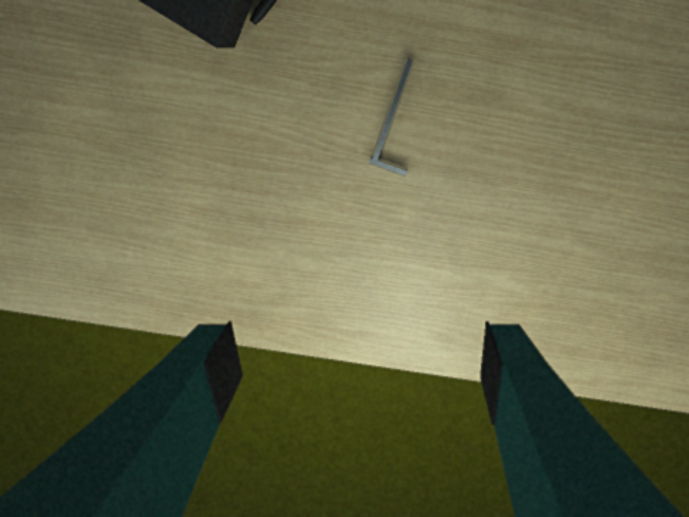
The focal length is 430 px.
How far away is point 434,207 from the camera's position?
0.34m

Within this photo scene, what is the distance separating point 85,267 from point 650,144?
0.47 metres

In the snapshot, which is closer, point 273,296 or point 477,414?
point 273,296

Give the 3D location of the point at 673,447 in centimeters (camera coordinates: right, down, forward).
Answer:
(125.4, 71.8, 155.1)

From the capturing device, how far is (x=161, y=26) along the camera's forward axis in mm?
303

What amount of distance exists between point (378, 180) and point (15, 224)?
304mm

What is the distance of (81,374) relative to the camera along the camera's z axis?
5.467ft

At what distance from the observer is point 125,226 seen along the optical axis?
374 mm

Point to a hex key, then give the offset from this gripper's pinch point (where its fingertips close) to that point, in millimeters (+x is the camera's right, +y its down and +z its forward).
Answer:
(389, 122), offset (29, -119, 196)

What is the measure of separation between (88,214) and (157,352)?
134.1 centimetres

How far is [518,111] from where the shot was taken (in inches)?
11.76

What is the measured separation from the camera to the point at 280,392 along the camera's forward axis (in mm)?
1615

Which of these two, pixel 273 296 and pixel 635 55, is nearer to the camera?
pixel 635 55

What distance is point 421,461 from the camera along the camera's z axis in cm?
171.0

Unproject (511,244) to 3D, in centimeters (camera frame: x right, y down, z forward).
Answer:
(13.7, -1.1, 34.4)

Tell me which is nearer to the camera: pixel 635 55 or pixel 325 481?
pixel 635 55

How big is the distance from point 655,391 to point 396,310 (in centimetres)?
26.5

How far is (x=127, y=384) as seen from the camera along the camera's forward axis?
166.8 centimetres
